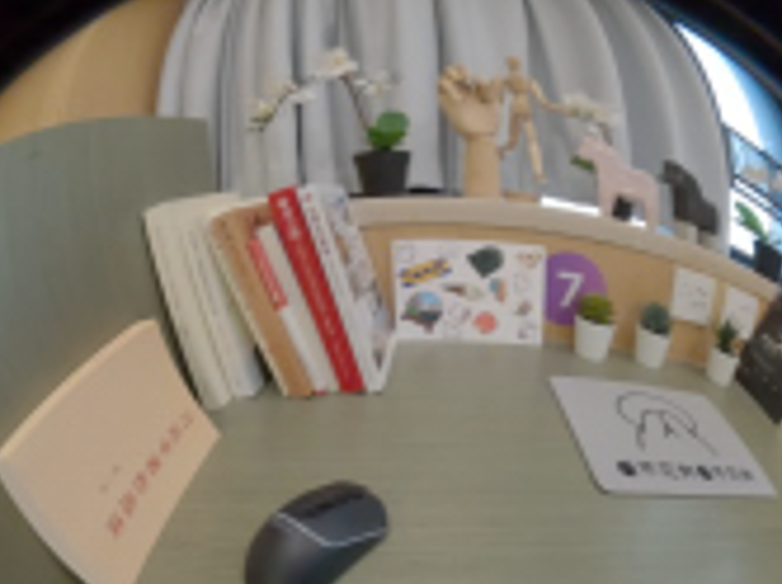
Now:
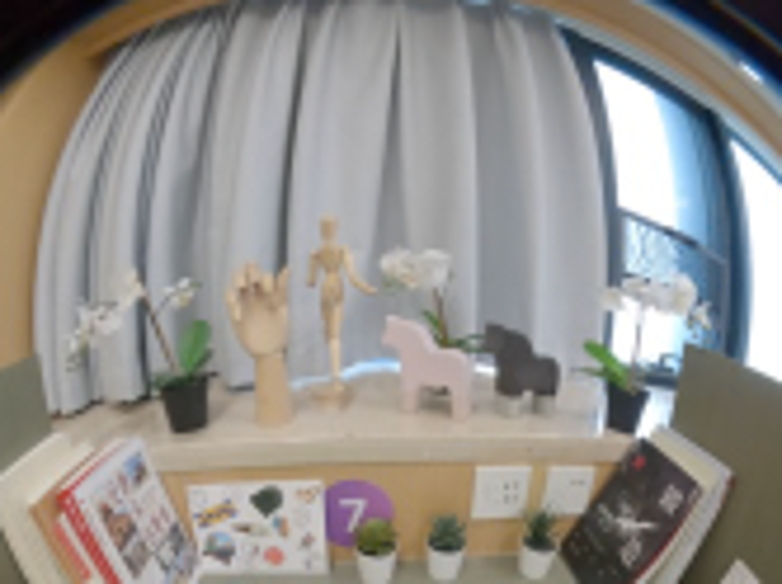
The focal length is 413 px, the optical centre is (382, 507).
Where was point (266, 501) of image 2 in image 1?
[484, 261]
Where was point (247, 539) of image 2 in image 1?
[458, 301]
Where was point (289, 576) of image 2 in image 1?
[499, 346]
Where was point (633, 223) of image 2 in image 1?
[736, 140]
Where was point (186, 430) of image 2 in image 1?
[385, 195]
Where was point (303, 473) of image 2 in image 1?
[526, 238]
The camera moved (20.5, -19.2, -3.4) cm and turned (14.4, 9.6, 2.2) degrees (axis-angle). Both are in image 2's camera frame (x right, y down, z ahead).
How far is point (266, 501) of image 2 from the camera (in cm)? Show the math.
Match in image 1: (484, 261)
Lens distortion: too large to triangulate
Depth ≈ 57.8 cm
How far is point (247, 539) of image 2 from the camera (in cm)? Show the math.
Match in image 1: (458, 301)
Lens distortion: too large to triangulate
Depth ≈ 59.6 cm
